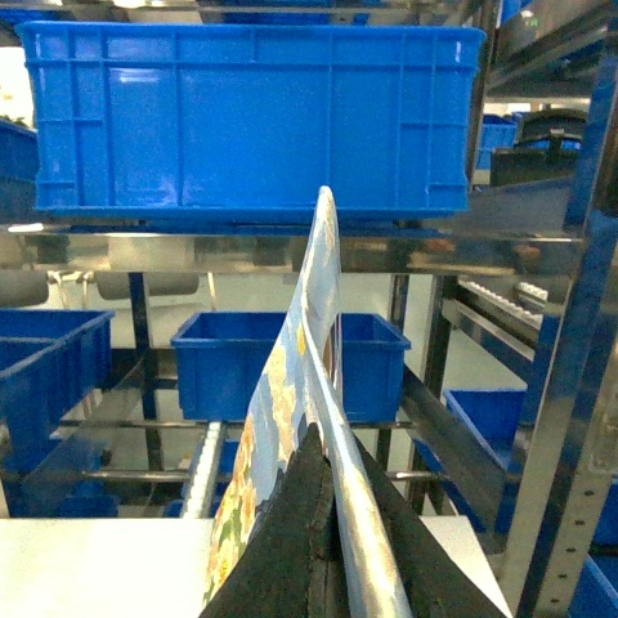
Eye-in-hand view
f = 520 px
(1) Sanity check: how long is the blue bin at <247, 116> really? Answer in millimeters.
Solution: 387
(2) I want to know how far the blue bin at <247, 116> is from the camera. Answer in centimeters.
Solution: 46
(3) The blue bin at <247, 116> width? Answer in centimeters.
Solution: 17
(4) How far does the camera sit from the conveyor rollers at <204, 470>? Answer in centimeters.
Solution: 84
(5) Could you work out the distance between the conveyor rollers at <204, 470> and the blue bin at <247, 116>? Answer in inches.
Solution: 23
